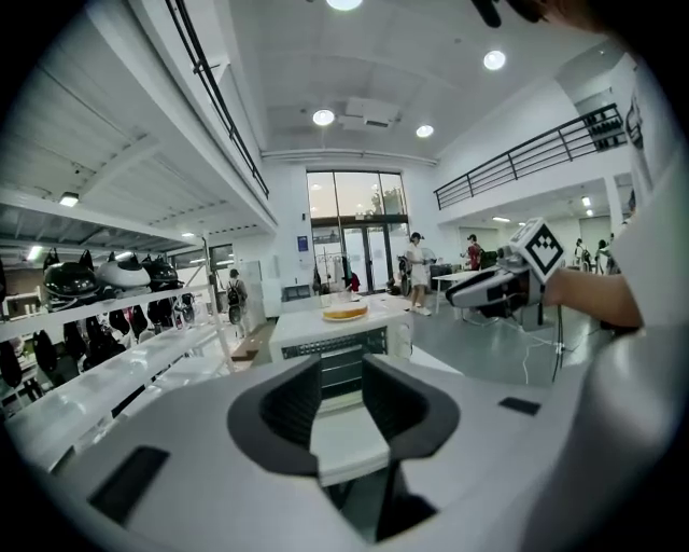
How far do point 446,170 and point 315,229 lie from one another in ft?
16.900

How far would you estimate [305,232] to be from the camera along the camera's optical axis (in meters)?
4.584

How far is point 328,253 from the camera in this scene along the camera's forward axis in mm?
4872

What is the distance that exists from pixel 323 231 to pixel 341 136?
3.093m

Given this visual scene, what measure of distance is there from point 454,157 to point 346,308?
266.66 inches

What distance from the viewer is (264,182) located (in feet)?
12.508

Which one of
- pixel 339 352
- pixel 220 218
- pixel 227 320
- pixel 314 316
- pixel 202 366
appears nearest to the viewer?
pixel 314 316

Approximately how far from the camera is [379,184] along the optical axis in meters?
5.239

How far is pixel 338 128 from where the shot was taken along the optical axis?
3.824 meters

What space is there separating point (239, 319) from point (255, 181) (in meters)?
2.985

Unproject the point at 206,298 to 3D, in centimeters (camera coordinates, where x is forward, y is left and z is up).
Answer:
(420.0, 424.1, -68.1)

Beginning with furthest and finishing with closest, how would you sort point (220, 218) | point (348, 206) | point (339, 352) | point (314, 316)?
point (348, 206) > point (220, 218) > point (339, 352) > point (314, 316)

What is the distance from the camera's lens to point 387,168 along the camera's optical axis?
506.5cm

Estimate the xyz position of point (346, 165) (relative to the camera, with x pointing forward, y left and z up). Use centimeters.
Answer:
(470.5, -14.2, 362.4)

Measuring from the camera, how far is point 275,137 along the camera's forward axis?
3.954m

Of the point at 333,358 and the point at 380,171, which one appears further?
the point at 380,171

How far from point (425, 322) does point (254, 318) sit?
406.5 cm

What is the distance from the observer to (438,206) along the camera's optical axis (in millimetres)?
5345

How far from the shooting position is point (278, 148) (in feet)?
13.474

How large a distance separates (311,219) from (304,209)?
0.368 meters

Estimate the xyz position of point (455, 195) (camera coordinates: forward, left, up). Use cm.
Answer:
(455.2, -390.3, 276.2)

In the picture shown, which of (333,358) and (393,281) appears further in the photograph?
(393,281)

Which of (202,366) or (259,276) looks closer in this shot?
(202,366)
